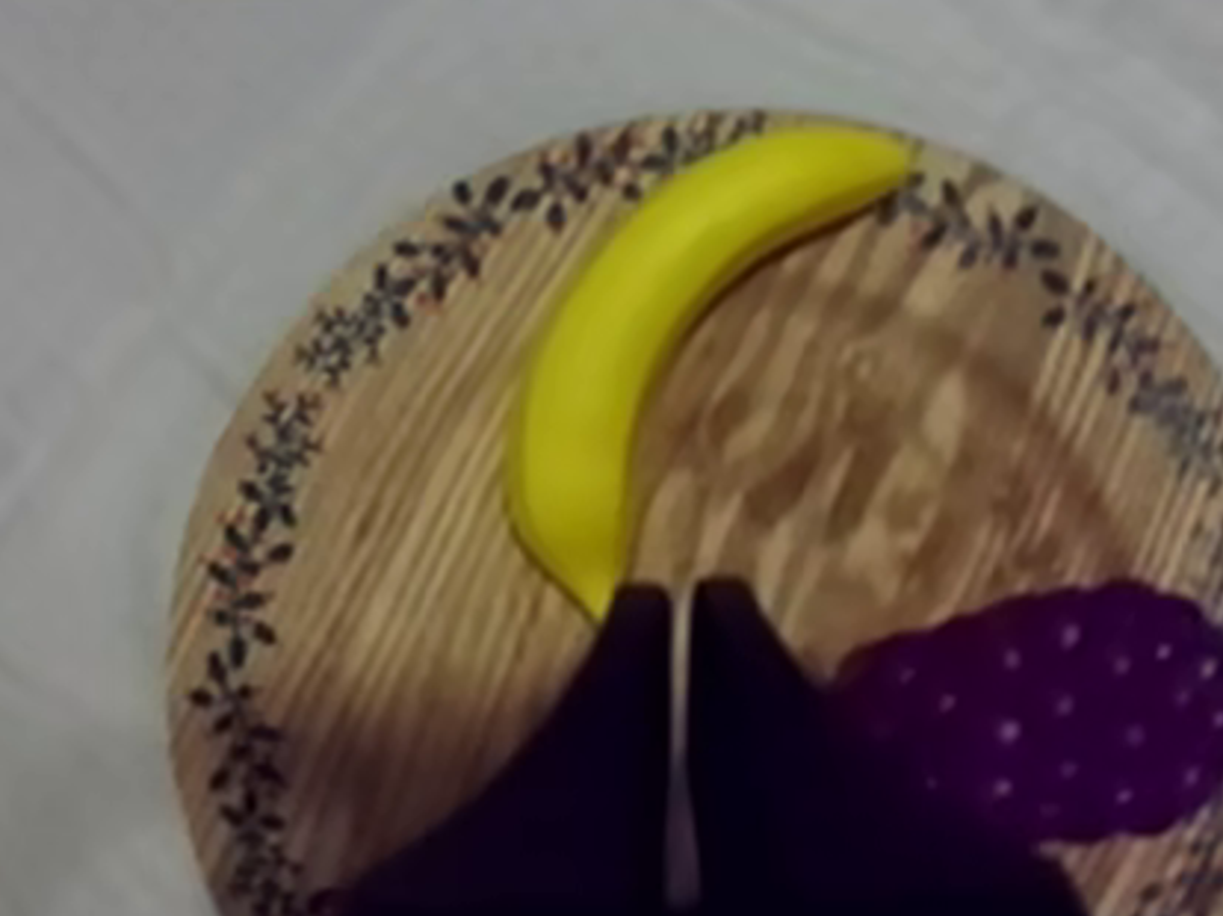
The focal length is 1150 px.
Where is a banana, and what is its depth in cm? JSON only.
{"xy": [645, 332], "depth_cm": 30.0}
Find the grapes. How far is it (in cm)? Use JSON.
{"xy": [1062, 719], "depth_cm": 25.6}
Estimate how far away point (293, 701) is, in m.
0.30
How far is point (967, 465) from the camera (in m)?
0.32
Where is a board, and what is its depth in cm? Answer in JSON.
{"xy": [335, 616], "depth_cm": 31.2}
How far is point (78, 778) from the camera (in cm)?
31.0
